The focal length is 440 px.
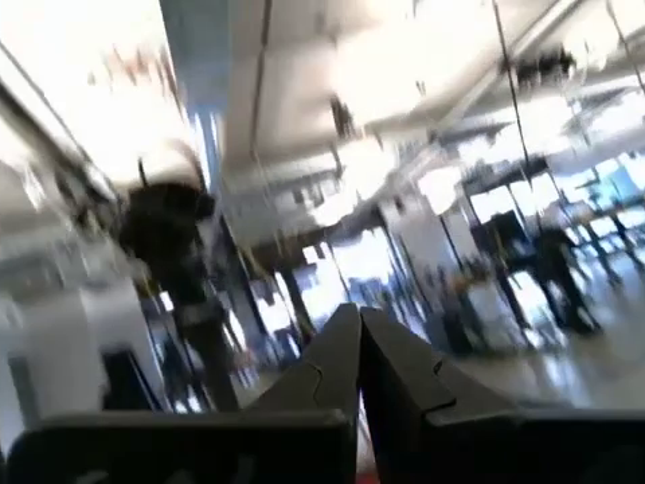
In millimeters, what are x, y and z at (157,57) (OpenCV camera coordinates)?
(-941, -1056, 2488)

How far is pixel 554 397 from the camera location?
299.4cm

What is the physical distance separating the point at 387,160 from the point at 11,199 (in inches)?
130.99

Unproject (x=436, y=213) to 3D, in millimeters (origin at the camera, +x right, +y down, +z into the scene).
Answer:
(1224, -310, 4712)

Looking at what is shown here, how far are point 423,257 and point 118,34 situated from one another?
3.482 m

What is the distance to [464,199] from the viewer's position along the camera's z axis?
4.612 m

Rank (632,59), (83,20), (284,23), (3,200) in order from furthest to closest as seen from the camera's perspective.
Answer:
(632,59) → (3,200) → (284,23) → (83,20)

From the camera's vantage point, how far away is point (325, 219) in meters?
4.689

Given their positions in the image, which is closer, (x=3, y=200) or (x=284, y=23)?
(x=284, y=23)

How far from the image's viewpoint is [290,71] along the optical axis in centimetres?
318.0

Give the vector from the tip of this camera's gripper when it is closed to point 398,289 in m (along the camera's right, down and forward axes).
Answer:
(0.814, 0.500, 4.638)

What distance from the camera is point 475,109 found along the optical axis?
4192 mm

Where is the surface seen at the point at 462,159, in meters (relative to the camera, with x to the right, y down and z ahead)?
(1.499, -0.881, 4.662)

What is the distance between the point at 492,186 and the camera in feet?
14.791

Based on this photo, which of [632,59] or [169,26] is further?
[632,59]

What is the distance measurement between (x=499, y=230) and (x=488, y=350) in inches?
47.28

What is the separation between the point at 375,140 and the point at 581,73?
2.026 metres

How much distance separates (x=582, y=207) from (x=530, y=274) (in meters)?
0.801

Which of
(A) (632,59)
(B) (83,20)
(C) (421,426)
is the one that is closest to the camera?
(C) (421,426)

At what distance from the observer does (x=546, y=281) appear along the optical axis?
4186 millimetres

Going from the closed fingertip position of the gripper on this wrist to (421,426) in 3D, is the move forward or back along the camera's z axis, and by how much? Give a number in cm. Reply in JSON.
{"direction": "back", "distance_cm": 4.6}

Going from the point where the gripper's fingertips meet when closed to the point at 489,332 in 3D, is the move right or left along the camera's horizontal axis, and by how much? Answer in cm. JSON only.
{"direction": "right", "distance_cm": 165.5}

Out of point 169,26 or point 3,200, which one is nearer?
point 169,26

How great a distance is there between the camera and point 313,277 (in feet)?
15.082

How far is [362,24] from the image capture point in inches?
115.43

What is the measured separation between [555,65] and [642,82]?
0.752 meters

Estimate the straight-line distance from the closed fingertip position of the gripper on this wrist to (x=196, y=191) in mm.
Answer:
473
